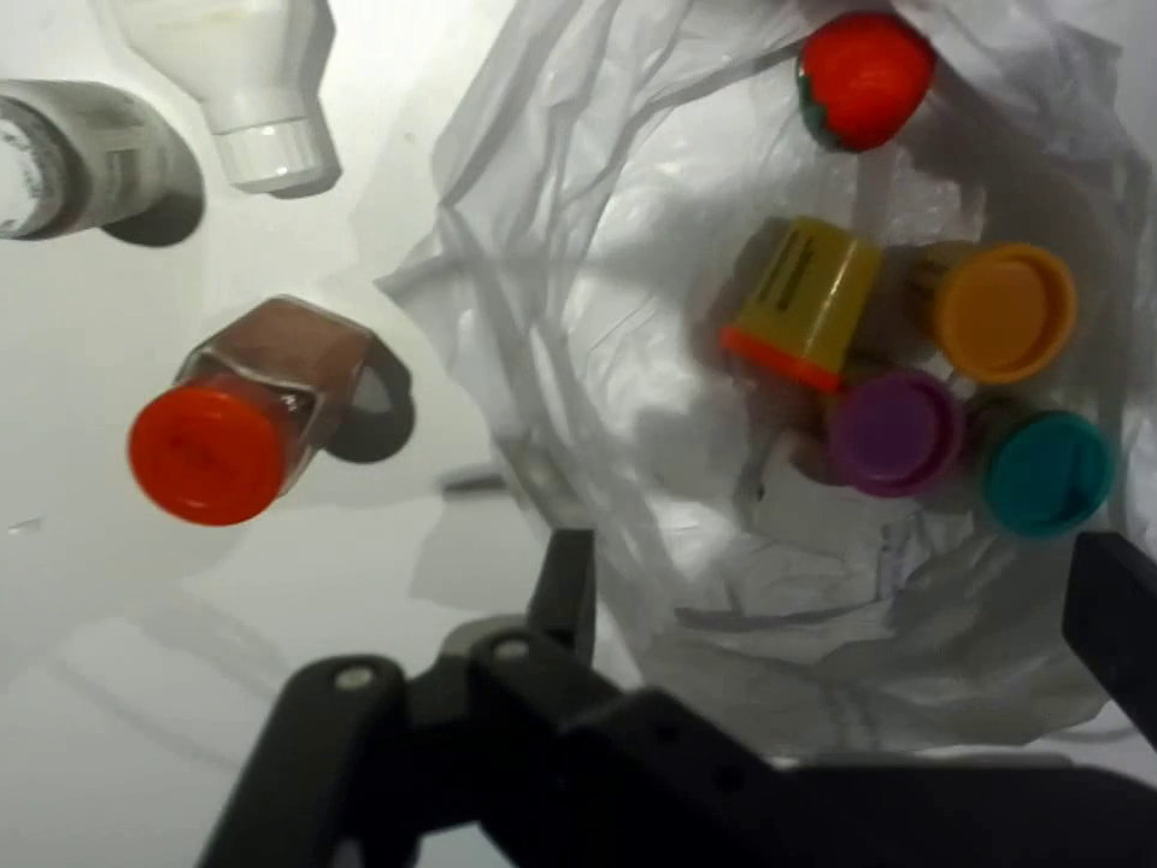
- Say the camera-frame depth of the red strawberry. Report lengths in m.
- 0.301 m
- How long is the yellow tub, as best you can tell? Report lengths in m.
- 0.059 m
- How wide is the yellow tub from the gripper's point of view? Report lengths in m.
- 0.042 m
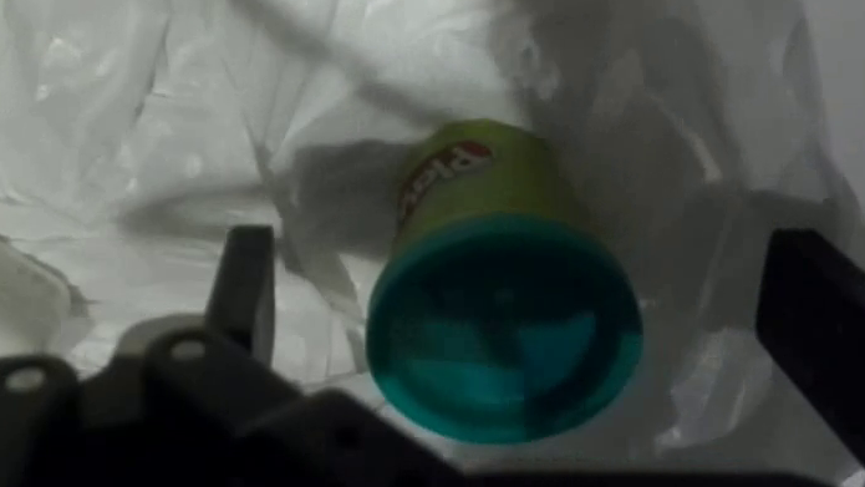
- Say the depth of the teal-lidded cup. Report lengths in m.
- 0.174 m
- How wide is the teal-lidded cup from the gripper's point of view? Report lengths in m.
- 0.049 m
